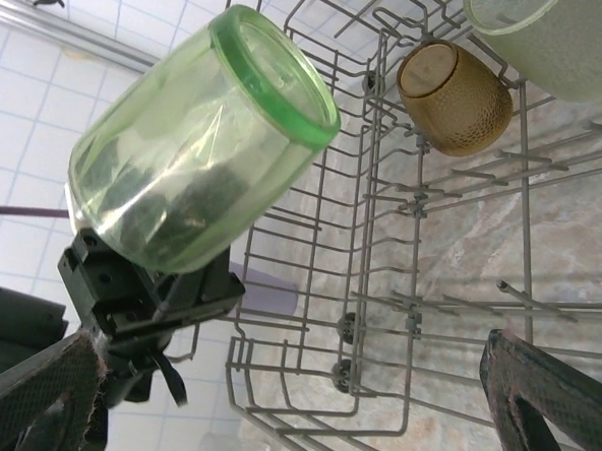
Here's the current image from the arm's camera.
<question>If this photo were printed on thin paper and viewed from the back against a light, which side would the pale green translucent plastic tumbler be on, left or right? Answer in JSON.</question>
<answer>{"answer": "right"}</answer>
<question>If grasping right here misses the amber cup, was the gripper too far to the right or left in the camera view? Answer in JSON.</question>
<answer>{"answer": "left"}</answer>
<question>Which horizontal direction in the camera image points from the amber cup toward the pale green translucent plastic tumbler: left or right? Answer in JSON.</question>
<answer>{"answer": "left"}</answer>
